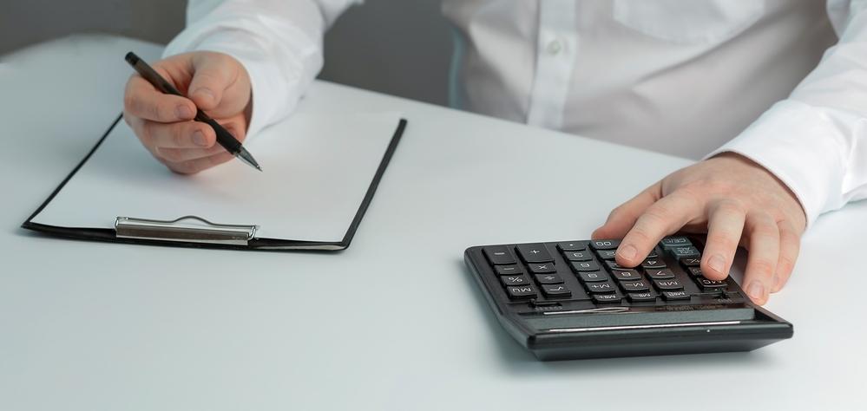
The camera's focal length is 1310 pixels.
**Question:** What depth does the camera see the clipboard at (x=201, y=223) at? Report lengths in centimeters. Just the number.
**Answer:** 90.4

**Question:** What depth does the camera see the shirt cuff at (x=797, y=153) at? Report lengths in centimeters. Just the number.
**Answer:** 97.5

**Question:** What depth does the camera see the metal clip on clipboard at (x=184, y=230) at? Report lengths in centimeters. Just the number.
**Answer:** 88.7

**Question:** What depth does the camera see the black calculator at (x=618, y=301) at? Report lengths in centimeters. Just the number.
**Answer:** 79.6

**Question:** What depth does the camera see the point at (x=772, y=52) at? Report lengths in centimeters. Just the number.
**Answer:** 129.3

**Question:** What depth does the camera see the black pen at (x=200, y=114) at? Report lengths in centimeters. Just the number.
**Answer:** 99.5

